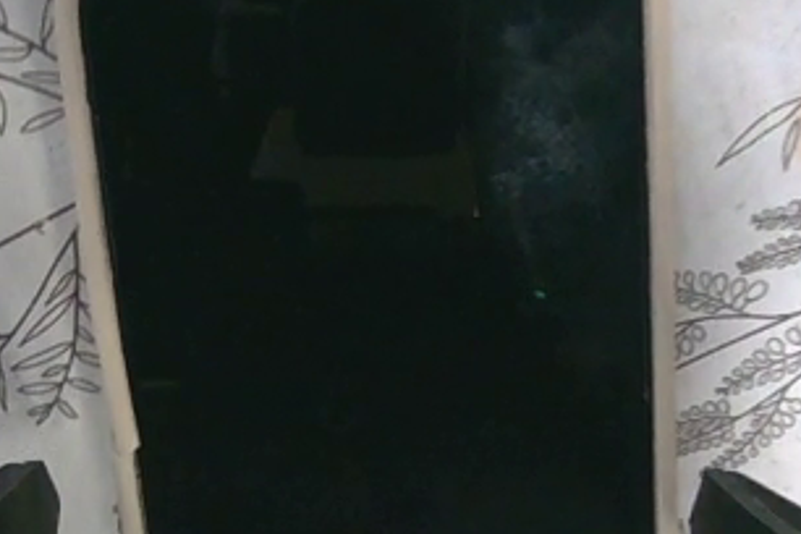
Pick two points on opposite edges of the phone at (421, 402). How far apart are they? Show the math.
Actual size ≈ 7.4 cm
Edge pixels: (115, 424), (669, 385)
Size in pixels = sqrt((669 - 115)^2 + (424 - 385)^2) = 555 px
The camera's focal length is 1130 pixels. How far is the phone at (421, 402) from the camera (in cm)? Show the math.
Depth = focal length * actual size / size in pixels = 1130 * 7.4 / 555 = 15.1 cm
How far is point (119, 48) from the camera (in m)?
0.137
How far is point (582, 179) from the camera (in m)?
0.143
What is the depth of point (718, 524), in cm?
14.1
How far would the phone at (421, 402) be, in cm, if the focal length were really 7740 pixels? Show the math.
Depth = focal length * actual size / size in pixels = 7740 * 7.4 / 555 = 103.2 cm
